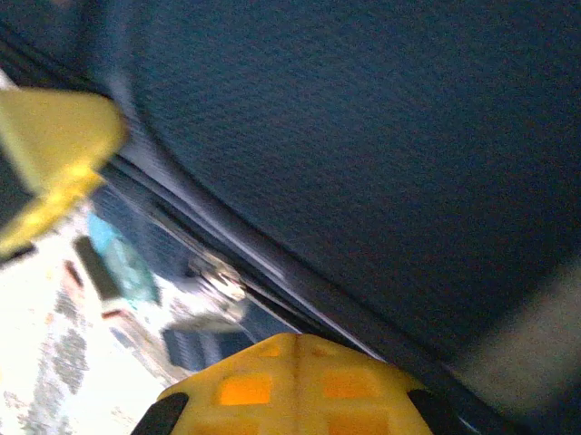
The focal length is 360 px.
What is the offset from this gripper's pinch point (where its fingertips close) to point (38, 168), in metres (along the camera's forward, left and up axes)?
(0.015, 0.080, 0.051)

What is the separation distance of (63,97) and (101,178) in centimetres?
4.2

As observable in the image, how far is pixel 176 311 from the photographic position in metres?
0.237

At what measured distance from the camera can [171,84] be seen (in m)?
0.107

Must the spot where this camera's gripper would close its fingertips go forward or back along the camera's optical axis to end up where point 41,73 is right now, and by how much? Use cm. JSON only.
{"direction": "forward", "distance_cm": 4.3}

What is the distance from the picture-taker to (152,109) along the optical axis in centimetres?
11.1

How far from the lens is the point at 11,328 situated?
385 mm

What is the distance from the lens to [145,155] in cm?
11.7

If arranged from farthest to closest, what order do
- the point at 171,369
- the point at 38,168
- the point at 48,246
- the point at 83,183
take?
the point at 48,246 > the point at 171,369 > the point at 83,183 > the point at 38,168

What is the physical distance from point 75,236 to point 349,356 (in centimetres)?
30.7

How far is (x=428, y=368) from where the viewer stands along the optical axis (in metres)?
0.076

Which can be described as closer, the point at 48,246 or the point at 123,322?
the point at 123,322

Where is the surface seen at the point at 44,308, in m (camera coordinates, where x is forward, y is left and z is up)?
(0.342, 0.243, -0.089)

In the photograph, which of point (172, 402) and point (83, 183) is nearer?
point (172, 402)

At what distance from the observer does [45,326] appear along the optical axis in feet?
1.118

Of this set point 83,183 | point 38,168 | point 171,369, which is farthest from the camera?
point 171,369

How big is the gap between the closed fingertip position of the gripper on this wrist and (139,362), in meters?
0.211

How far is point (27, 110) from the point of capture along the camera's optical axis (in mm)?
108

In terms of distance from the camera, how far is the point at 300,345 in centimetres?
8.1

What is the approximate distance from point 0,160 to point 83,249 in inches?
6.75

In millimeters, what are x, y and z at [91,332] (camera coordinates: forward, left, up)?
(296, 171, -97)

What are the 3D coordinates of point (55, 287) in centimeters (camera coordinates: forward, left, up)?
(32.8, 22.2, -6.6)

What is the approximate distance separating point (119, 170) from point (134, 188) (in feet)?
0.040

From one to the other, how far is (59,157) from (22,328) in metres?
0.360

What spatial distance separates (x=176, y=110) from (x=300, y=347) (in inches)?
3.03

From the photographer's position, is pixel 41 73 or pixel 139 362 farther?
pixel 139 362

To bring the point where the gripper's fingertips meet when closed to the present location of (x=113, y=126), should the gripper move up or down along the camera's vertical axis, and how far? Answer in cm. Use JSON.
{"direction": "up", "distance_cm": 6.8}
